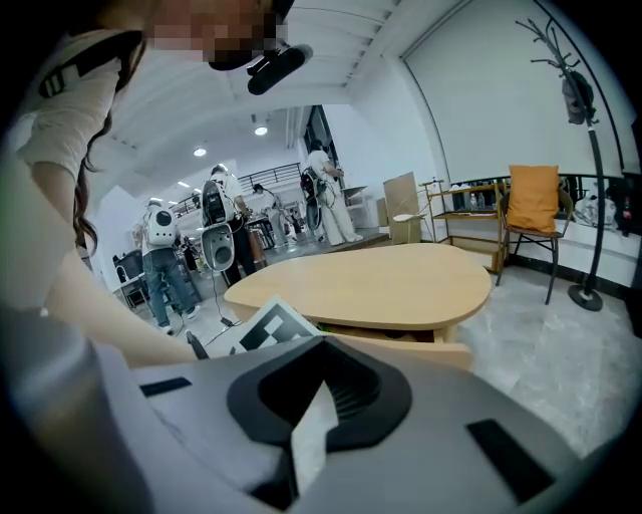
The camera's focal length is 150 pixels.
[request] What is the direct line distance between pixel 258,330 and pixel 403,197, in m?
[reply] 2.32 m
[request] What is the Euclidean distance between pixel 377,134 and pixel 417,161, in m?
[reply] 0.89 m
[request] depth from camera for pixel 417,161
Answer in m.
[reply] 1.47 m
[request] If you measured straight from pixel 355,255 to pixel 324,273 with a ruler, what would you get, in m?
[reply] 0.20 m
